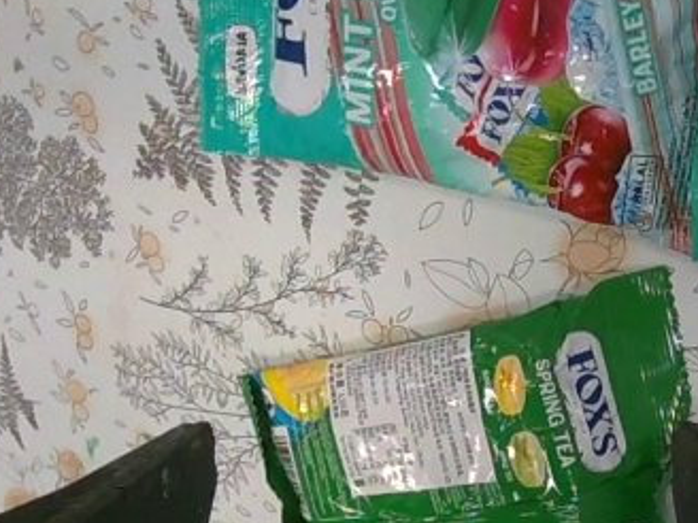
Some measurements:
Q1. Along the gripper's pointing direction, would the teal candy bag at (486, 5) lie beyond a 70 mm advance? Return JSON.
A1. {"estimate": true}

Q2. For alignment with the teal candy bag at (486, 5), would you move the gripper left or right? Return JSON.
A2. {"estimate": "right"}

